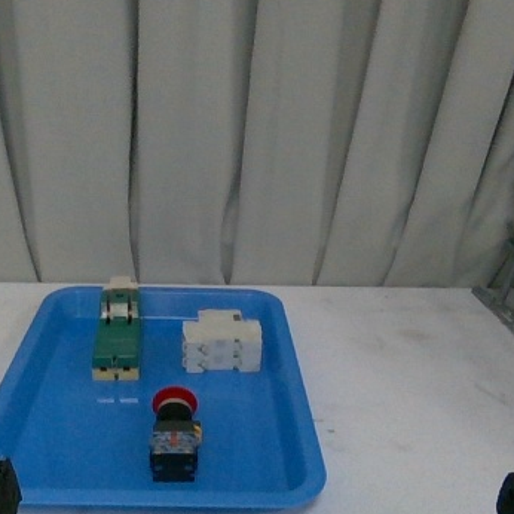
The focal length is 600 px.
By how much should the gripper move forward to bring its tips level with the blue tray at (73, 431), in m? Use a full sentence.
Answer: For the fingertips to be even with the blue tray at (73, 431), the arm must advance 0.335 m.
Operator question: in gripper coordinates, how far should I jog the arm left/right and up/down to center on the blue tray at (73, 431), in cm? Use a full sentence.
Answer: In the gripper's own frame, pointing the fingers straight at the blue tray at (73, 431) calls for a shift of 11.4 cm to the left and 25.8 cm down.
